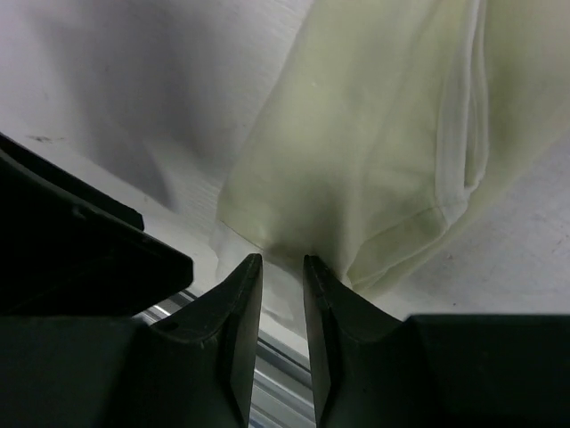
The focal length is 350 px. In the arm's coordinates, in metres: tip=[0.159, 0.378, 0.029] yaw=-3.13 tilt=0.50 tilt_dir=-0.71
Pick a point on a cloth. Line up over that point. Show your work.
Cloth: at (406, 111)
Where the gripper would land: (286, 241)
Error right in the image ≈ 0.041 m
Error up in the image ≈ 0.062 m
Image right, in the arm's axes = (cos(yaw), sin(yaw)) = (cos(-3.13), sin(-3.13)) = (-1.000, -0.012)
Image up, in the arm's axes = (-sin(yaw), cos(yaw)) = (0.012, -1.000)
Move = error right · image right + error up · image up = 0.041 · (-1.000, -0.012) + 0.062 · (0.012, -1.000) = (-0.040, -0.062) m
Goal = tip + move = (0.159, 0.378) + (-0.040, -0.062) = (0.119, 0.316) m
Length of the move = √((-0.040)² + (-0.062)²) = 0.074 m
Lined up before moving (within 0.02 m)? 0.074 ≥ 0.02, so no
